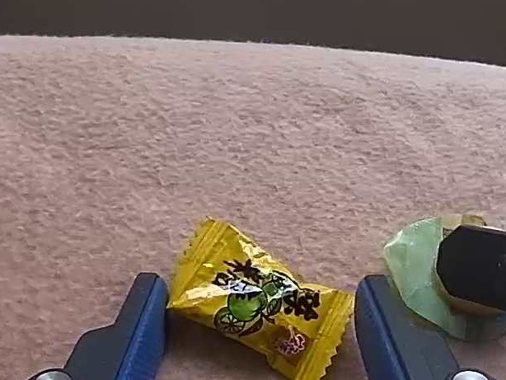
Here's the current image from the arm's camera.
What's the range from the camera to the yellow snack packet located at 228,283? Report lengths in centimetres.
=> Roughly 12.2 centimetres.
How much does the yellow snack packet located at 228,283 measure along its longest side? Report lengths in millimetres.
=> 46 millimetres end to end.
